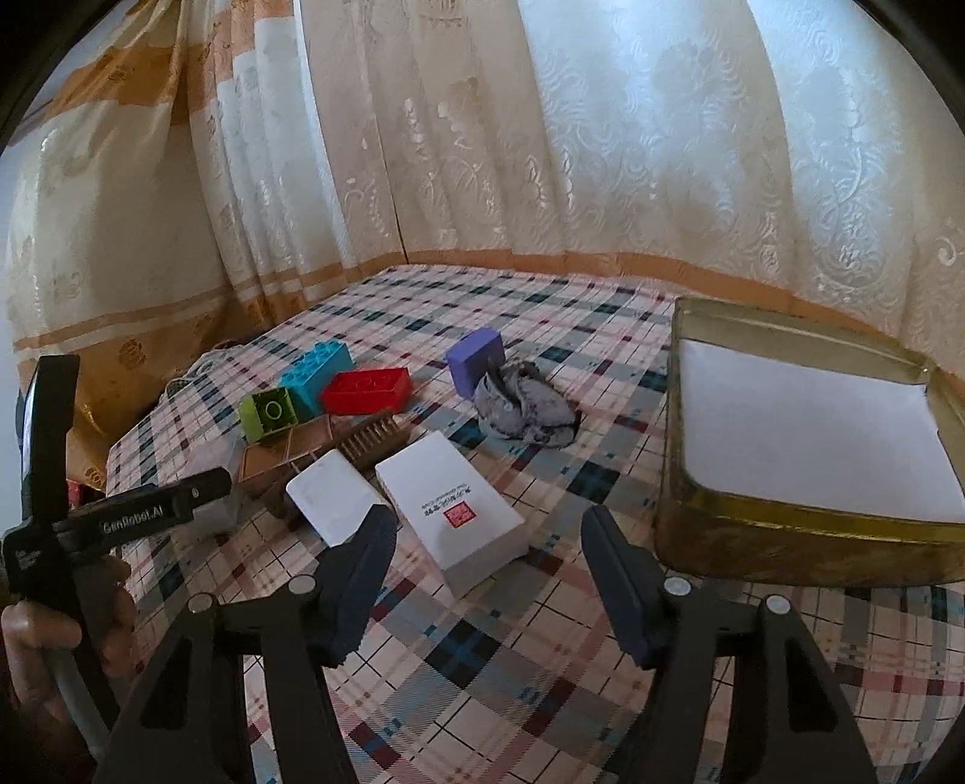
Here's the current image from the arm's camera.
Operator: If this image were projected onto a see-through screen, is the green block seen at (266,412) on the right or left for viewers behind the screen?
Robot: right
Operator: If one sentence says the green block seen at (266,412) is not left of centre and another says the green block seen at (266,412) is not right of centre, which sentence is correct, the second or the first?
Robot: the second
